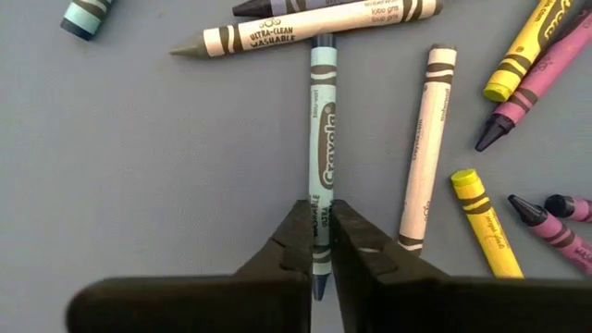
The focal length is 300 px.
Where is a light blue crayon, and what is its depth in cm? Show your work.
Location: (322, 139)
Edges: (320, 300), (324, 34)
Apparent size = √((324 − 320)² + (300 − 34)²) = 266 px
Actual size ≈ 9.0 cm
Distance from the camera = focal length × actual size ÷ apparent size = 300 × 9.0 ÷ 266 = 10.2 cm
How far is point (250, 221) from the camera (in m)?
0.105
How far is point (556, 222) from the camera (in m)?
0.105
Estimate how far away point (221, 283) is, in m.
0.035
